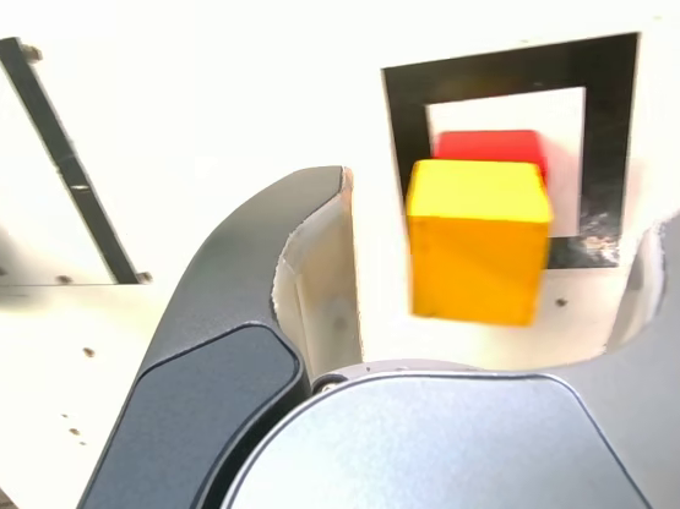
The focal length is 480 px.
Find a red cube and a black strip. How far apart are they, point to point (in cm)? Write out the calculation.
Red cube: at (489, 147), depth ~ 20.4 cm
Black strip: at (63, 160), depth ~ 26.2 cm
Difference across the image ~ 21.8 cm
Depth difference = 26.2 - 20.4 = 5.8 cm
Total distance = sqrt(difference across the image**2 + depth difference**2) = sqrt(21.8**2 + 5.8**2) = 22.6 cm
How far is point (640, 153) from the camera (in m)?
0.20
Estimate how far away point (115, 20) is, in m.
0.21
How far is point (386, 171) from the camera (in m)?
0.23
